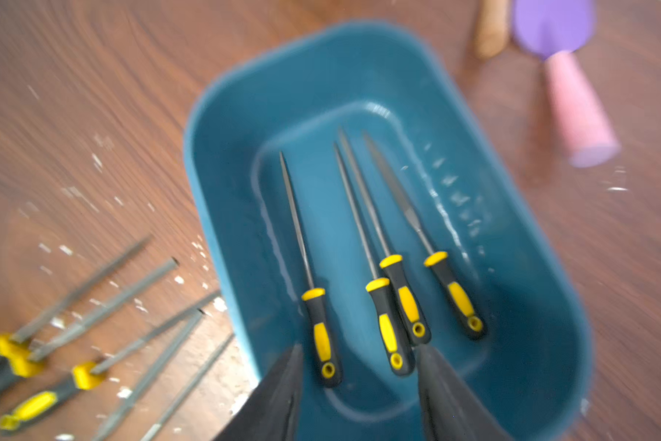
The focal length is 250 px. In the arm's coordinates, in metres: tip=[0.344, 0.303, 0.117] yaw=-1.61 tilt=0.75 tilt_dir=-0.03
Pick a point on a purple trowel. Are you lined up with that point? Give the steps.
Purple trowel: pixel (552, 24)
Spot straight below the gripper: (352, 332)
Offset right in the image: about 0.195 m
Offset up in the image: about 0.263 m
Image right, in the arm's axes = (cos(yaw), sin(yaw)) = (cos(-1.61), sin(-1.61)) = (-0.039, -0.999)
Image up, in the arm's axes = (-sin(yaw), cos(yaw)) = (0.999, -0.039)
Move = offset right * image right + offset up * image up = 0.195 * (-0.039, -0.999) + 0.263 * (0.999, -0.039) = (0.255, -0.205) m
Target = tip + move = (0.344, 0.303) + (0.255, -0.205) = (0.599, 0.098) m
Length of the move = sqrt(0.255^2 + (-0.205)^2) = 0.327 m
Lined up (within 0.02 m)? 0.327 >= 0.02, so no
